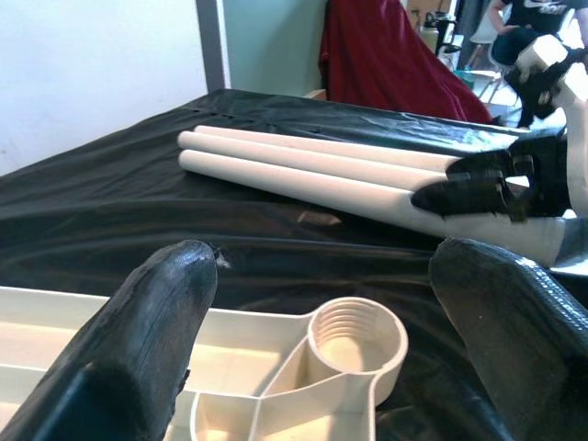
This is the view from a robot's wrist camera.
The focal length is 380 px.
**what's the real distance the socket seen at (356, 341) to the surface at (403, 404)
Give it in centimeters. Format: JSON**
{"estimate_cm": 4.7}

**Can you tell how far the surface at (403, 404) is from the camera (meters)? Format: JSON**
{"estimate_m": 0.209}

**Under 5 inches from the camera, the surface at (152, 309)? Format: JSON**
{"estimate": true}

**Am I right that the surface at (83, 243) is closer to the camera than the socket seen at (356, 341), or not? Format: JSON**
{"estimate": false}

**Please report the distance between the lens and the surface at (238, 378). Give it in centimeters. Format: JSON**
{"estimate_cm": 20.8}

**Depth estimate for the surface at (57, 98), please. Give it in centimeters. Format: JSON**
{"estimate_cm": 50.1}

